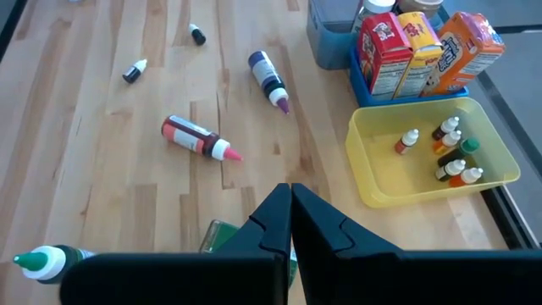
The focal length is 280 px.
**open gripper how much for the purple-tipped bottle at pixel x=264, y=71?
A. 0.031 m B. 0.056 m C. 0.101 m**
A

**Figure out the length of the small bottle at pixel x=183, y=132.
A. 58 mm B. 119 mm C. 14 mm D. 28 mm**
B

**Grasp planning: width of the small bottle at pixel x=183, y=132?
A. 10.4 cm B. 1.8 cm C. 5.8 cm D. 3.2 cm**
D

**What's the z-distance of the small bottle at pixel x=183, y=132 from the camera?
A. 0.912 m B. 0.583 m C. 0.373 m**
C

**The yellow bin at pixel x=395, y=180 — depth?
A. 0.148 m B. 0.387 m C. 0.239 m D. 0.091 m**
B

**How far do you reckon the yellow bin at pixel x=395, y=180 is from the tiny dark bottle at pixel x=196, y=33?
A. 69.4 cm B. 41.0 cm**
B

